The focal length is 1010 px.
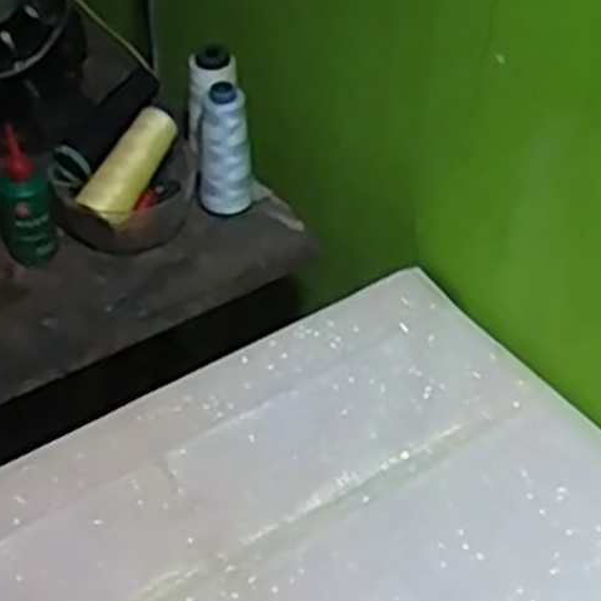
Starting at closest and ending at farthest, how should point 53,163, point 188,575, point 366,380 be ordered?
point 188,575 < point 366,380 < point 53,163

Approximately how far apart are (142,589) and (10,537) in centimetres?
9.7

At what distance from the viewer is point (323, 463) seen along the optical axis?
701 millimetres

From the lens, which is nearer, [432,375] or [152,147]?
[432,375]

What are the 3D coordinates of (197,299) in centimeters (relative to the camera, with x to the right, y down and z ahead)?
(-8.5, 0.0, 84.3)

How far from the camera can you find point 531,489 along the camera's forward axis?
0.684 metres

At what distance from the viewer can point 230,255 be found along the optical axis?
0.878 m

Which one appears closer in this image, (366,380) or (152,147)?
(366,380)

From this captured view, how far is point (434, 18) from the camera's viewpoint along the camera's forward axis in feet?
2.397

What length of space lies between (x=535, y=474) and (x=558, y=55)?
27.1 cm

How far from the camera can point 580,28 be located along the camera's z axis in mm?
628

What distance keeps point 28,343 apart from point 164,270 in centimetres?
13.1

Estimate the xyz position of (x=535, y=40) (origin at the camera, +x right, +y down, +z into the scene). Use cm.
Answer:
(14.5, -15.8, 66.1)

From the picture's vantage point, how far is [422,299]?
2.626 feet

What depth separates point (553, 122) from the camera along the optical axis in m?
0.677

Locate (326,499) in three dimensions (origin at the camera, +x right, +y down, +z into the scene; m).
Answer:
(0.018, 0.137, 0.683)

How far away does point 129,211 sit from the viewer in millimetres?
844

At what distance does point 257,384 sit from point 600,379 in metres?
0.246

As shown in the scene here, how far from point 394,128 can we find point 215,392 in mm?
255

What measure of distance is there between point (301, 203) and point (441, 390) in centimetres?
25.4

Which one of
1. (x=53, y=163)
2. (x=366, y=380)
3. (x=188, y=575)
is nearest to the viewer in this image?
(x=188, y=575)

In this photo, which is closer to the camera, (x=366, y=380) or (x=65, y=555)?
(x=65, y=555)

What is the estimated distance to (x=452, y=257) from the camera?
2.664 ft
